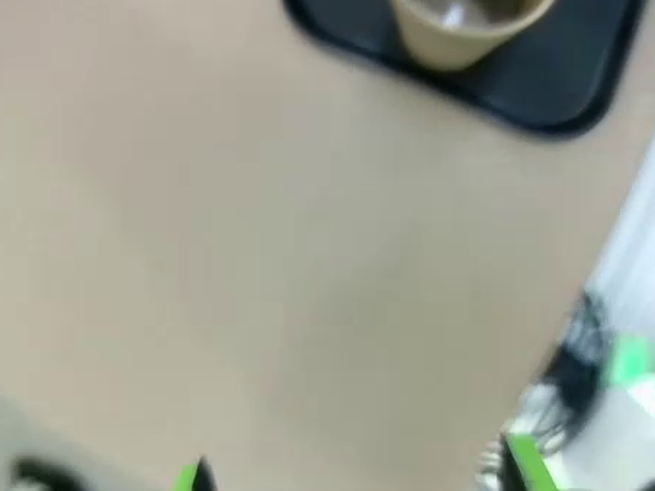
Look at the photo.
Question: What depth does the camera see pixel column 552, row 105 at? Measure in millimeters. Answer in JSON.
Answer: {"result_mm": 357}

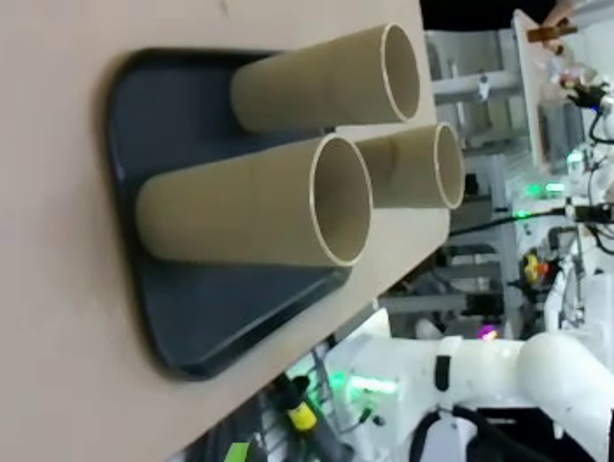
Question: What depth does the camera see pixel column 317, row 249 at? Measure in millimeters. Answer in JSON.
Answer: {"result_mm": 389}

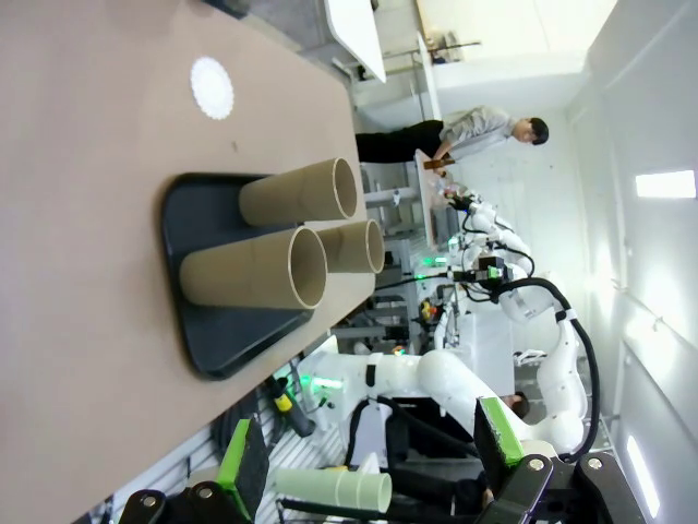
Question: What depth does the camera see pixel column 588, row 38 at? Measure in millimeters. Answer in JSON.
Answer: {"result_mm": 3543}

